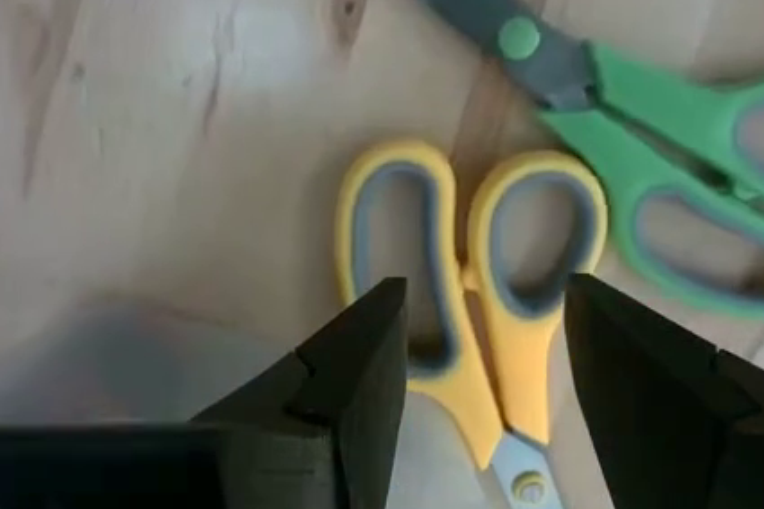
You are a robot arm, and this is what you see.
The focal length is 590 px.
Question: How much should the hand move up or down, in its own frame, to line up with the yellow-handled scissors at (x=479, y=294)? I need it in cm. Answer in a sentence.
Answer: You'd move 2.5 cm down.

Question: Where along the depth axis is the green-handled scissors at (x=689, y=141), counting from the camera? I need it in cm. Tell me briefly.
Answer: Maybe 15.5 cm.

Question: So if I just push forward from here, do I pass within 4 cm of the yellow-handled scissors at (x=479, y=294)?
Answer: Yes.

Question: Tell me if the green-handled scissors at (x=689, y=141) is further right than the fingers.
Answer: Yes.

